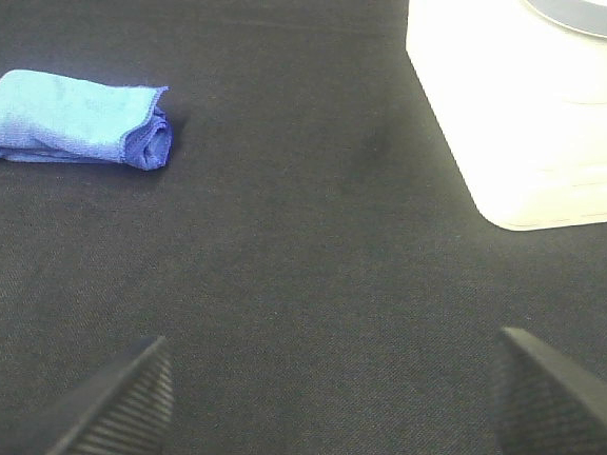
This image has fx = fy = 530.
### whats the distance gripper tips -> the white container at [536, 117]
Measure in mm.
286 mm.

